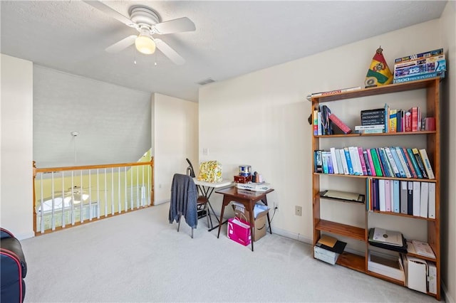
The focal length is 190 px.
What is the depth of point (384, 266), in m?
1.80
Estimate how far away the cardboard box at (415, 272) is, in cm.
157.5
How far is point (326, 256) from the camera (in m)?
2.00
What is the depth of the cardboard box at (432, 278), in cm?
152.5
